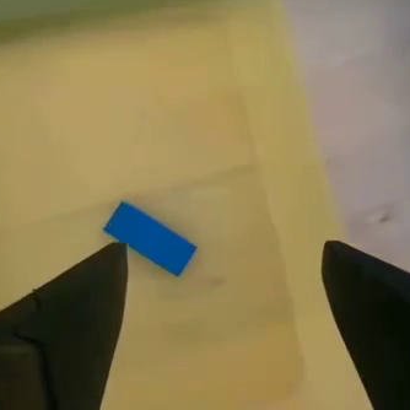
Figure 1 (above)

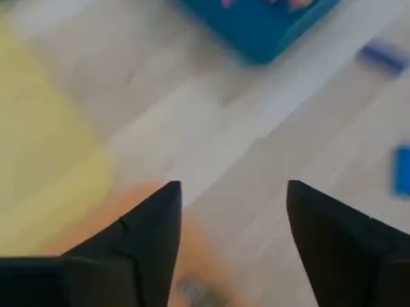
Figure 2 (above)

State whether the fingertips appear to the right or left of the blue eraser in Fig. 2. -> left
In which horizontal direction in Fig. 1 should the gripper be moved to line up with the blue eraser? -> left
